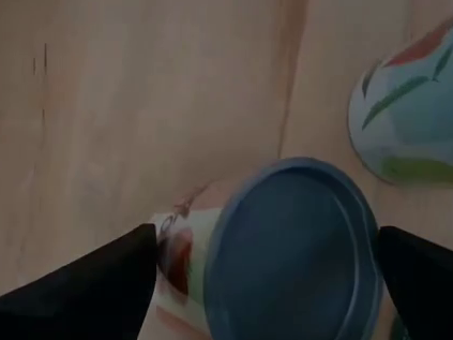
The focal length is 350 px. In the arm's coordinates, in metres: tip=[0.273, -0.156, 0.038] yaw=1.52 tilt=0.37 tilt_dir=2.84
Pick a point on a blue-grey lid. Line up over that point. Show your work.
Blue-grey lid: at (292, 283)
Where the gripper would land: (276, 246)
Error right in the picture ≈ 0.003 m
Error up in the picture ≈ -0.010 m
Picture right, in the arm's axes = (cos(yaw), sin(yaw)) = (cos(1.52), sin(1.52)) = (0.051, 0.999)
Picture up, in the arm's axes = (-sin(yaw), cos(yaw)) = (-0.999, 0.051)
Move = error right × picture right + error up × picture up = 0.003 × (0.051, 0.999) + (-0.010) × (-0.999, 0.051) = (0.010, 0.002) m
New position = tip + move = (0.273, -0.156) + (0.010, 0.002) = (0.283, -0.154) m
Length of the move = √(0.010² + 0.002²) = 0.010 m
Lined up before moving (within 0.02 m)? 0.010 < 0.02, so yes
